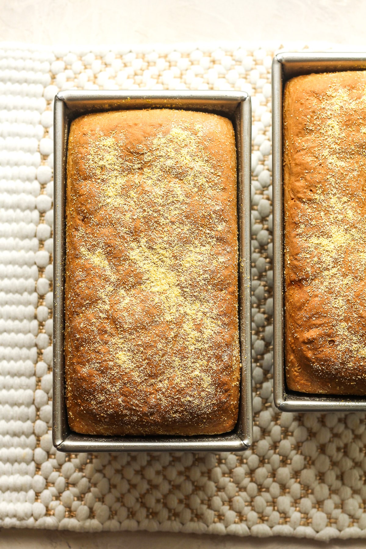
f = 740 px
Query: Given 60 cm, is the metal loaf pan at pixel (244, 142) nearer the camera than that?
Result: yep
Query: The point at (260, 435) farther than the golden brown bread crust at pixel (152, 274) by, in cm? No need to be exact.
Result: Estimated 7 cm.
Query: In this picture, how far from the camera is the point at (201, 102), in cm? No need to be exact.
Result: Looks like 50 cm.
Query: is the point at (83, 0) further away than 20 cm from cam
Result: yep
Query: The point at (158, 161) — depth, in cm? No need to be exact.
Result: That's 48 cm.
